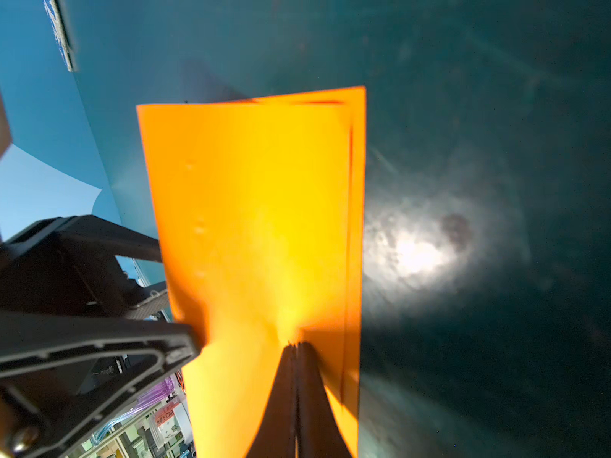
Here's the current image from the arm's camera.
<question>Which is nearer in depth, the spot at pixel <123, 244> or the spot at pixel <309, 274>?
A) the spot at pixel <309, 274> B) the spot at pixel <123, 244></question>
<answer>A)</answer>
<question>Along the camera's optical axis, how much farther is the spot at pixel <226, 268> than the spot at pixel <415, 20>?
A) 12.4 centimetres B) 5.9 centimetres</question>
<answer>B)</answer>
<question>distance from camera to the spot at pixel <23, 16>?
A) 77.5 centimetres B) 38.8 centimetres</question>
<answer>B)</answer>
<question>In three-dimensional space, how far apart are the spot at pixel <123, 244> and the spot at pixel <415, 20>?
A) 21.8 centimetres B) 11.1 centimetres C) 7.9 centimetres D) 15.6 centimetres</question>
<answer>D)</answer>
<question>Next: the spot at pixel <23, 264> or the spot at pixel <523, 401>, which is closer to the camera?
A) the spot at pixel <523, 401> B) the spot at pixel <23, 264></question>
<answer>A)</answer>
